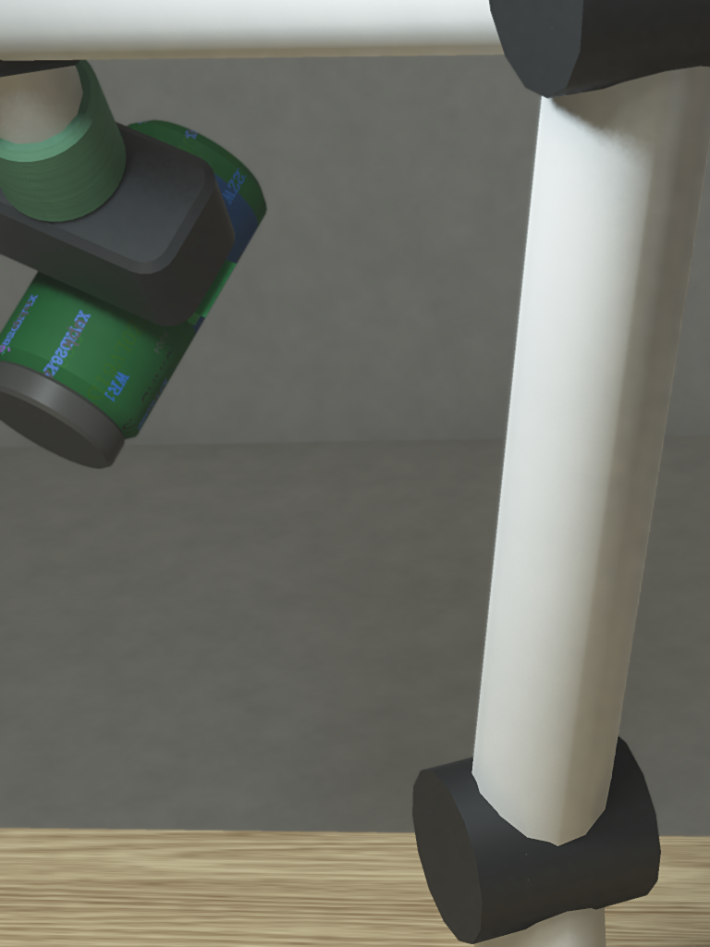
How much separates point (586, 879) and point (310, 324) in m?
2.889

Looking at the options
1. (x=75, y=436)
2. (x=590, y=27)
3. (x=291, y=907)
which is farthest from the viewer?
(x=75, y=436)

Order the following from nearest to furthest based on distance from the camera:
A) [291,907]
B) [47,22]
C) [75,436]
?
[47,22]
[291,907]
[75,436]

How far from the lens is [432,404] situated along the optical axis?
364.0 centimetres

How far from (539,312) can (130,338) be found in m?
0.505

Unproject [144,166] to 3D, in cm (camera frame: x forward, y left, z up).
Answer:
(103.4, 8.7, 12.8)

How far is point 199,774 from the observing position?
2786 mm

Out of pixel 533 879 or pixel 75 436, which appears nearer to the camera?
pixel 533 879

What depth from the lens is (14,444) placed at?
147.99 inches

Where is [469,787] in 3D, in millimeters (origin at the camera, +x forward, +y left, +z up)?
(749, -34, -94)

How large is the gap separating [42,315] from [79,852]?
0.250m

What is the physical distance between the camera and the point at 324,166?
3522mm

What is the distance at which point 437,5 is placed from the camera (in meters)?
0.625

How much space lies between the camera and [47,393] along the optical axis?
1102 millimetres

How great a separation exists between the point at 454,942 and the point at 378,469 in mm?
2654

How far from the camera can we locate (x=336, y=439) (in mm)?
3683

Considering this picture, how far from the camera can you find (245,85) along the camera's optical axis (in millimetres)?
3492

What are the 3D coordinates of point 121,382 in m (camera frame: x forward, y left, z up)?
(1.113, 0.104, 0.041)

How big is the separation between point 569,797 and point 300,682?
7.380 ft

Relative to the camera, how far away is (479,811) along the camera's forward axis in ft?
2.438

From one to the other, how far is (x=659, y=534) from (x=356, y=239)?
63.5cm

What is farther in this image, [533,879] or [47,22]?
[47,22]
